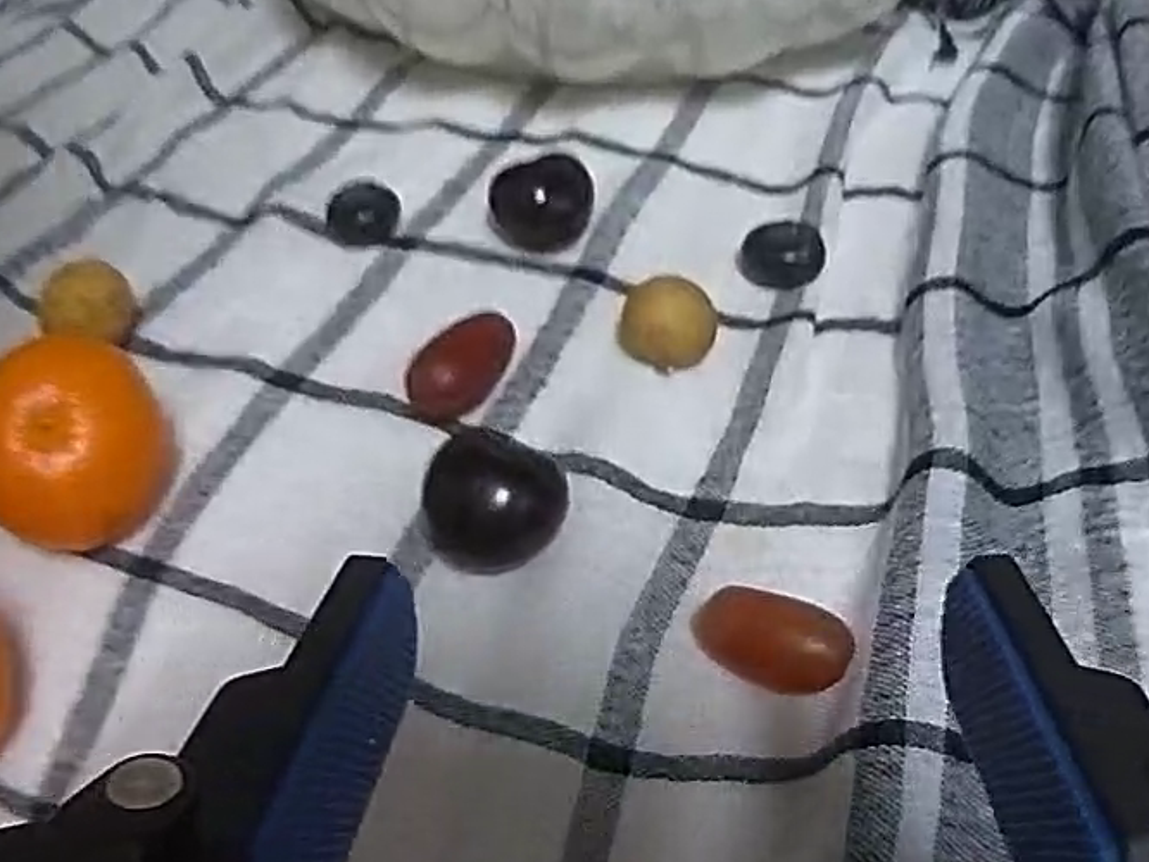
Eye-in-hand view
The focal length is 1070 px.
### Give me the width of the dark plum located at (496, 507), please. (Unit: inches) Just the number.
1.1

### Tell me the distance between the dark plum located at (496, 507) and the red oblong fruit located at (777, 640). (Unit: inches) Just the number.
2.4

### Work out how far the dark plum located at (496, 507) is from the camera's viewpoint. (Unit: inches) Just the number.
8.0

